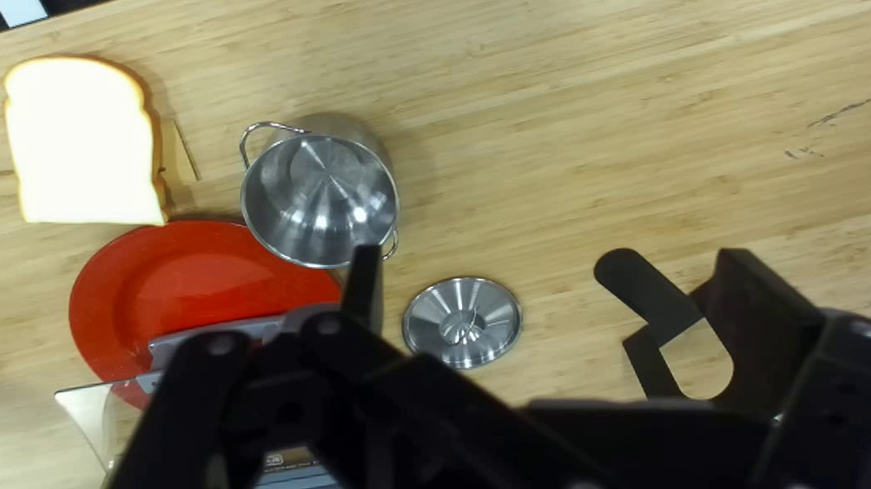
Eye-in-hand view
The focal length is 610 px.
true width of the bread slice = 110 millimeters.
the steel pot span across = 122 millimeters.
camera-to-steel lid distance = 614 millimeters.
